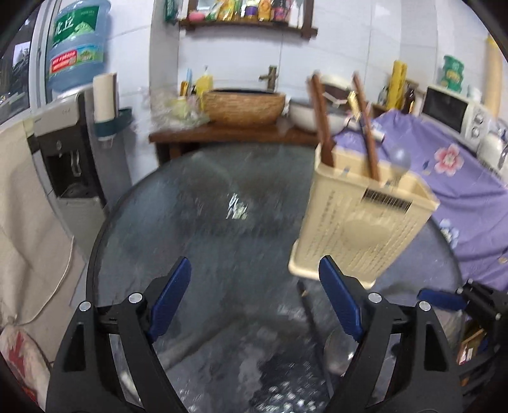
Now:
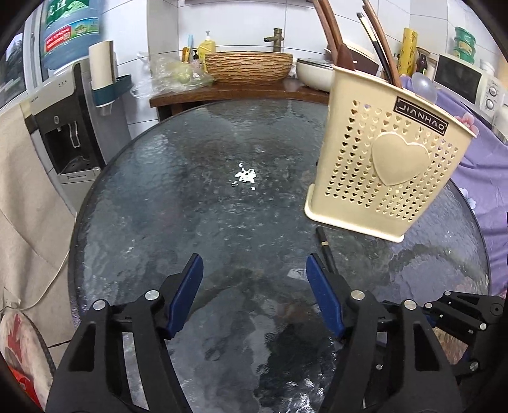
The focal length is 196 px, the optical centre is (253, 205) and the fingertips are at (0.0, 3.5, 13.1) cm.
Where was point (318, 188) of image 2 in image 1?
[300, 249]
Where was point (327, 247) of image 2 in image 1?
[305, 297]
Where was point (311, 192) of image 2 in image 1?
[294, 249]
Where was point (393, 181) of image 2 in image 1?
[361, 246]
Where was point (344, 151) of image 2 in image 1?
[321, 225]
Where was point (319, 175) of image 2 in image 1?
[301, 241]
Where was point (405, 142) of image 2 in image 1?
[370, 223]
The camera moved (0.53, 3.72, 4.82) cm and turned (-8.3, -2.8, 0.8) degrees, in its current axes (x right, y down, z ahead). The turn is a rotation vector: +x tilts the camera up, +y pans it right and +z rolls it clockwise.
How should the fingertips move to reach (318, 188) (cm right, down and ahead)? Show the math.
Match in image 1: (300, 249)
Lens distortion: too large to triangulate
Depth by eye ≈ 18.2 cm
Right of the camera ≈ 6.3 cm
Down from the camera ≈ -1.6 cm
From the fingertips = (right, down, depth) - fingertips = (6.3, -1.6, 18.2) - (0.0, 3.5, 13.1) = (6.3, -5.1, 5.1) cm
Is that point where the fingertips would close? no
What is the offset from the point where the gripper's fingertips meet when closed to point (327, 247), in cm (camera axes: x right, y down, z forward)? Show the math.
Match in image 1: (305, 297)
Lens distortion: too large to triangulate
Depth by eye ≈ 18.2 cm
Right of the camera ≈ 7.3 cm
Down from the camera ≈ 4.2 cm
From the fingertips = (right, down, depth) - fingertips = (7.3, 4.2, 18.2) - (0.0, 3.5, 13.1) = (7.3, 0.7, 5.1) cm
Is that point where the fingertips would close? no
